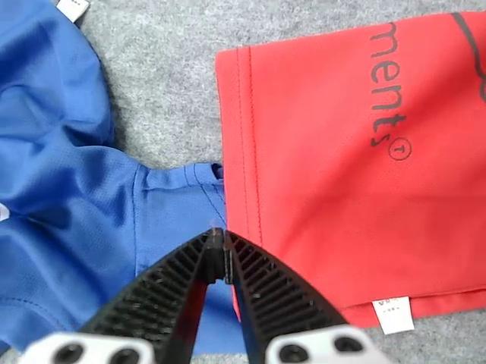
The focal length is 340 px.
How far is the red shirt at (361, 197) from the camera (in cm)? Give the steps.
Physical span ≈ 14.8 cm
Edges: (350, 29), (371, 326)
Span in the image = √((371 - 350)² + (326 - 29)²) = 298 px
Depth = focal length · physical span / span in the image = 340 · 14.8 / 298 = 16.9 cm
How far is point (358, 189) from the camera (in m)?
0.171
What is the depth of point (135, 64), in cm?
20.2
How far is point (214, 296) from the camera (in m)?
0.186
